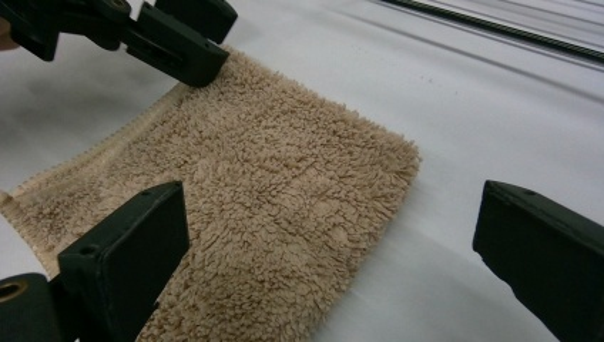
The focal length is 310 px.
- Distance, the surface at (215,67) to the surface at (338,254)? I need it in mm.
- 107 mm
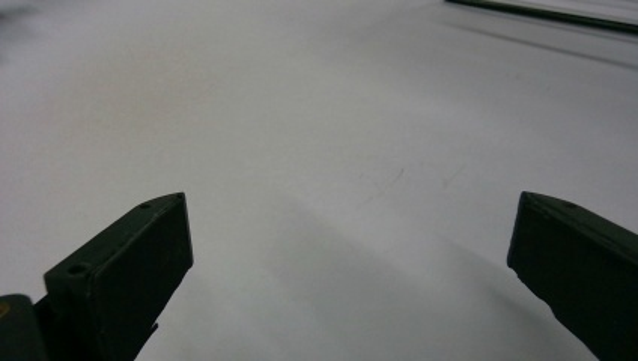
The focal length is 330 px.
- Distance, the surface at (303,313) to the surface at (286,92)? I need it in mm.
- 122 mm
